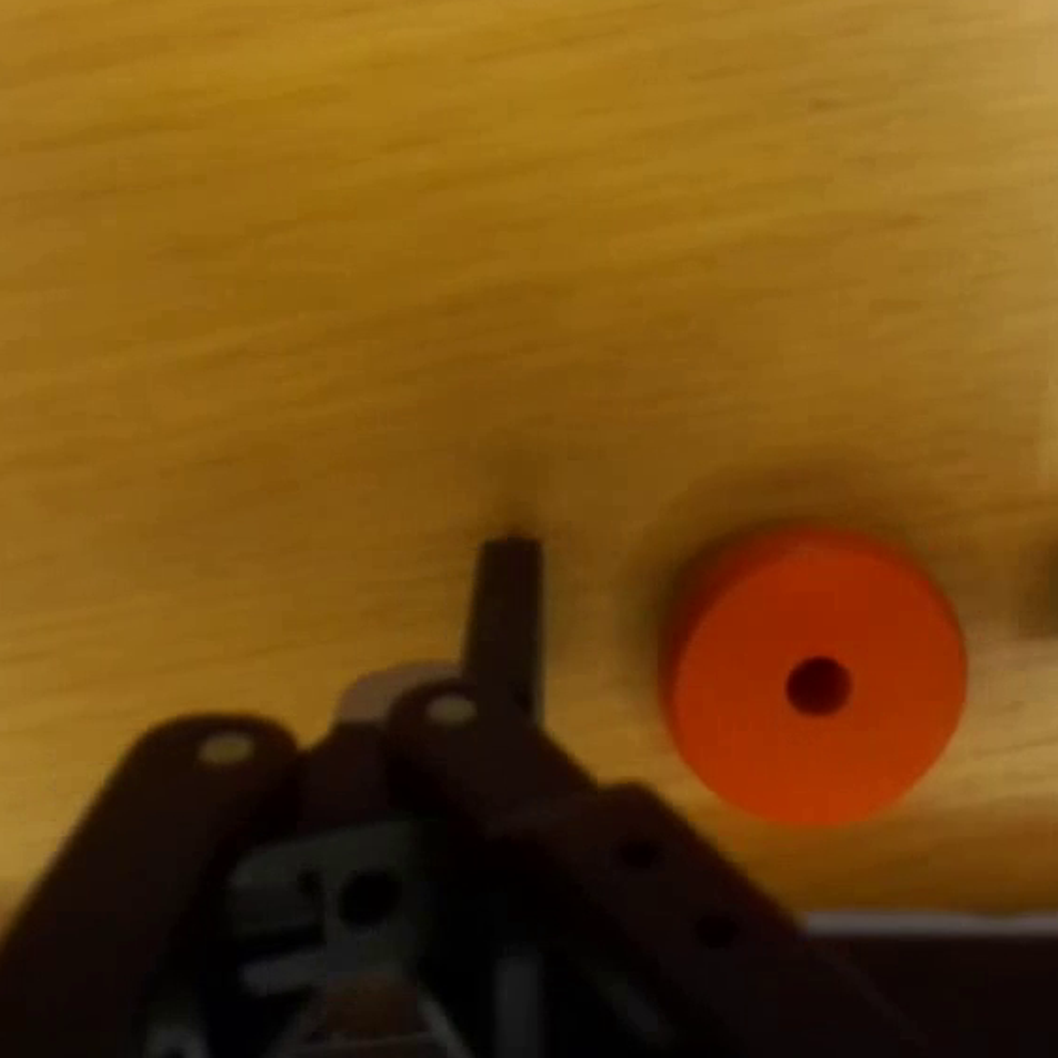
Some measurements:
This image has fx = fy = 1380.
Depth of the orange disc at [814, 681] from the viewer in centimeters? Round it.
17
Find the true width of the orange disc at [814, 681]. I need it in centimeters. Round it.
4
